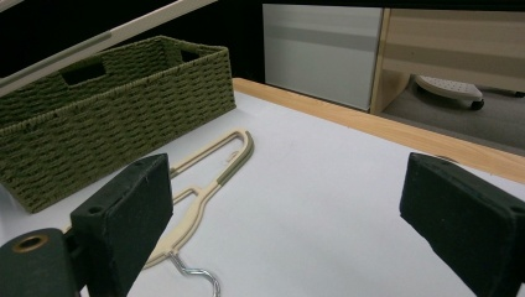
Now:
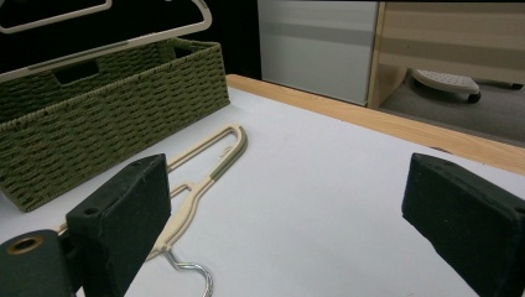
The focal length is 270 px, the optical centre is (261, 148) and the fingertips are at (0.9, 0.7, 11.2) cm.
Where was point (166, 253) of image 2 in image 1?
[173, 258]
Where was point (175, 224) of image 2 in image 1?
[182, 229]
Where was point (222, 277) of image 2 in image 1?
[228, 283]
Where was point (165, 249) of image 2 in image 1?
[172, 254]
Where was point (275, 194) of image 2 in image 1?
[281, 201]
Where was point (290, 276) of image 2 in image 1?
[295, 283]
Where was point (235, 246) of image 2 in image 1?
[242, 252]
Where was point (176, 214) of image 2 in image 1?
[183, 218]
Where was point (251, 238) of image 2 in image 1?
[258, 244]
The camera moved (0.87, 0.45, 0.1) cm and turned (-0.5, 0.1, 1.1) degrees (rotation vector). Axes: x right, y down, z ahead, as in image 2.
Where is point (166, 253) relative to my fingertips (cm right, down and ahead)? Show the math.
Match in image 1: (173, 258)
Lens distortion: small
Without the rotation = (173, 258) rotated by (0.5, -0.1, -1.1) degrees = (175, 257)
Parallax in x = 175 - 166 = 9 px, too small to triangulate
Depth by eye ≈ 28.7 cm
Right of the camera ≈ -10.3 cm
Down from the camera ≈ 11.3 cm
Offset = (right, down, depth) - fingertips = (-10.3, 11.3, 28.7) - (0.9, 0.7, 11.2) = (-11.2, 10.6, 17.5) cm
Would the fingertips close on that exact spot? no
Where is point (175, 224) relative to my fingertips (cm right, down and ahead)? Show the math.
Match in image 1: (182, 229)
Lens distortion: small
Without the rotation = (182, 229) rotated by (0.5, -0.1, -1.1) degrees = (183, 228)
Parallax in x = 183 - 175 = 8 px, too small to triangulate
Depth by eye ≈ 31.1 cm
Right of the camera = (x - centre x) × depth / focal length = (175 - 261) × 31.1 / 270 = -9.9 cm
Down from the camera = (y - centre y) × depth / focal length = (224 - 148) × 31.1 / 270 = 8.8 cm
Offset = (right, down, depth) - fingertips = (-9.9, 8.8, 31.1) - (0.9, 0.7, 11.2) = (-10.8, 8.1, 19.9) cm
Would the fingertips close on that exact spot? no
